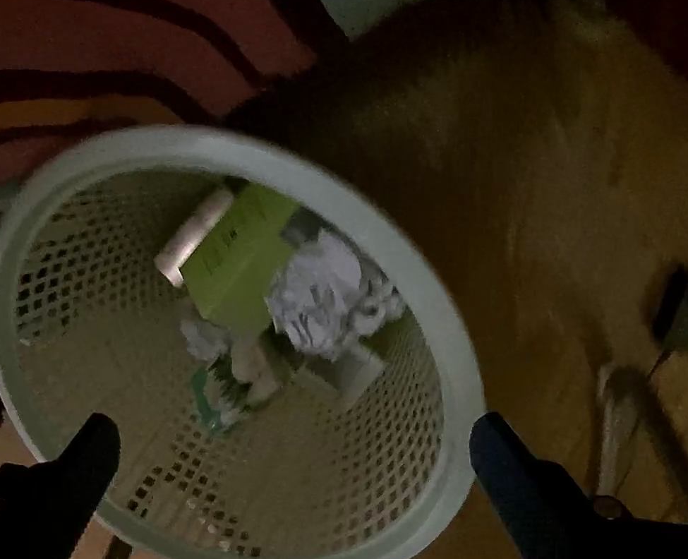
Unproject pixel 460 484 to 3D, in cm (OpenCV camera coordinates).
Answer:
(5.1, 8.5, 16.4)

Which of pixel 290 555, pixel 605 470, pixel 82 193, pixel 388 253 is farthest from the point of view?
pixel 605 470

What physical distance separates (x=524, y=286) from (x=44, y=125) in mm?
378

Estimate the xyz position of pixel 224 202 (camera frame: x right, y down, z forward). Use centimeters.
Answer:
(-8.1, -5.3, 28.6)

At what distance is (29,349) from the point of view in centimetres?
20.0

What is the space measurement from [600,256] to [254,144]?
1.146 ft

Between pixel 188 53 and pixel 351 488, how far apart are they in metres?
0.24

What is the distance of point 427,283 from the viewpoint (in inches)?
5.40

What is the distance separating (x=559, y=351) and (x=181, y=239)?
359 mm

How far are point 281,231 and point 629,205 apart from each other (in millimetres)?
314

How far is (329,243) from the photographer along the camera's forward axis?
20.7 centimetres

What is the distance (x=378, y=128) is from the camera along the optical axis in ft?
1.15

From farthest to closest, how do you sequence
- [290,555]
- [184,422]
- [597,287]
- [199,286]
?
[597,287], [184,422], [199,286], [290,555]

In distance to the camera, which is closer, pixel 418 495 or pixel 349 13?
pixel 349 13

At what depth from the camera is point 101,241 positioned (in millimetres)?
227

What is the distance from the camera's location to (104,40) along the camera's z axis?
0.293 feet

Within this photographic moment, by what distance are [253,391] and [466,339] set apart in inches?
7.48

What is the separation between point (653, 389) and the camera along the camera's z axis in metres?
0.29

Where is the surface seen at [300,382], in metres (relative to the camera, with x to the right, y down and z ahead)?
(-0.032, 0.077, 0.317)

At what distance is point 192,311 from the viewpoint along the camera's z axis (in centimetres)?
33.4

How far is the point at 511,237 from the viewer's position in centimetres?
36.3

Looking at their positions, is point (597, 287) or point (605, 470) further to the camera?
point (605, 470)
